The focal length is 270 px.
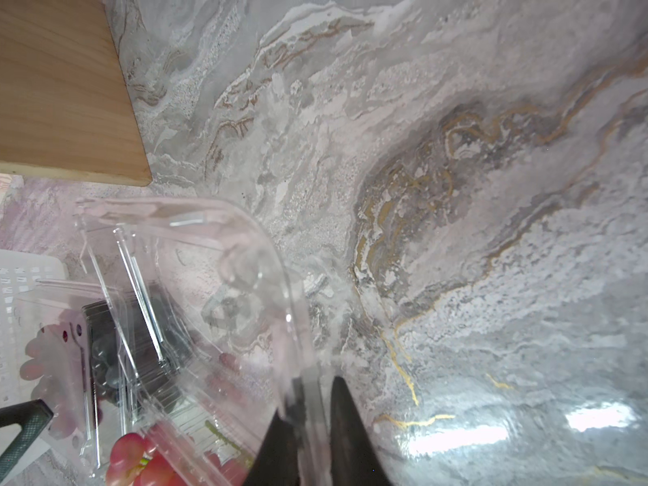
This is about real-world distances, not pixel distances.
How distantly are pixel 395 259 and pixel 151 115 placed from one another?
25.8 centimetres

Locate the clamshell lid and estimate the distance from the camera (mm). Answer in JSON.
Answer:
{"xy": [196, 252], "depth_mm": 227}

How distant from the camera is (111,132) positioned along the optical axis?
0.238 m

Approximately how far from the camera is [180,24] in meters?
0.228

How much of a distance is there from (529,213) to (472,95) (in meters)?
0.059

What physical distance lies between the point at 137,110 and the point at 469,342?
0.333m

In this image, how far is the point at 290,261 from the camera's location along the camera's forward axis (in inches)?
7.48

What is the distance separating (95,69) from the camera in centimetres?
24.5

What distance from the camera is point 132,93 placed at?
26.5 cm

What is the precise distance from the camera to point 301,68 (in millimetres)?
178

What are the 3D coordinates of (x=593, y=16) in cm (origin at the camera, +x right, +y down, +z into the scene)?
(11.1, -8.7, 11.6)

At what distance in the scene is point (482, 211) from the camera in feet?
0.452

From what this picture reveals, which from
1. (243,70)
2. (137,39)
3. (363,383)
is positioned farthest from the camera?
(137,39)

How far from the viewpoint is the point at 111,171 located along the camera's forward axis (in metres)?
0.226

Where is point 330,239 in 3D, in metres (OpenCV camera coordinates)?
(0.004, -0.002, 0.176)

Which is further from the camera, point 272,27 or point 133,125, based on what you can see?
point 133,125

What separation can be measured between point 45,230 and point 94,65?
0.273 metres

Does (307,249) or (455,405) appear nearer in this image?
(455,405)
